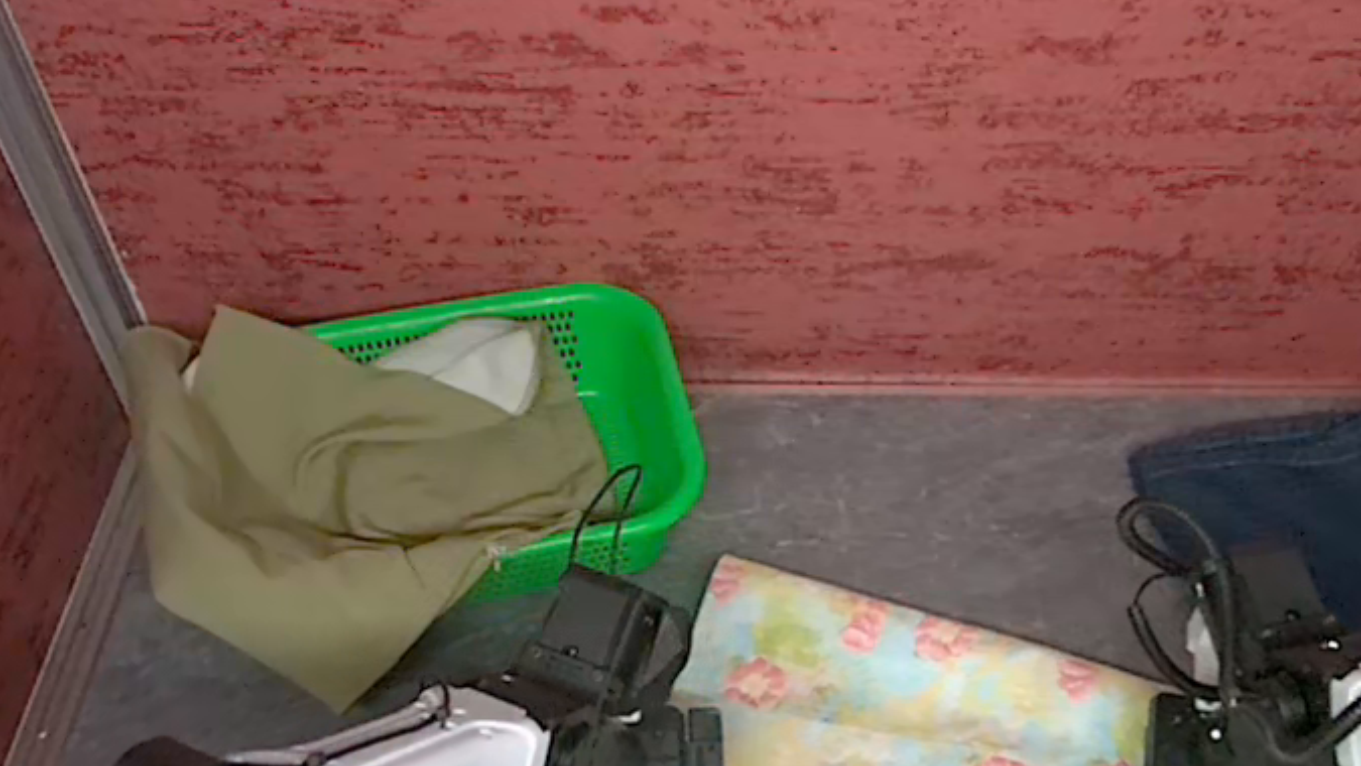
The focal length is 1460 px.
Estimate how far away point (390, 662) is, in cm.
97.5
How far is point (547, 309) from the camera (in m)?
1.18
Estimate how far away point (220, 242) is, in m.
1.16
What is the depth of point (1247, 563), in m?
0.81
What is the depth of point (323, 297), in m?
1.20
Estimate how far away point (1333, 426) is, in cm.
116.5
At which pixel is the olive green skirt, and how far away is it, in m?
(317, 506), 1.141 m
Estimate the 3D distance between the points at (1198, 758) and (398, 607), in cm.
52.7
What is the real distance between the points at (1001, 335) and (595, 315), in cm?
34.0
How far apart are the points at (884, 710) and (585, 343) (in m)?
0.40
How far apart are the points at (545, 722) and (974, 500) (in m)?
0.56
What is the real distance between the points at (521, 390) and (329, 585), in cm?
26.1
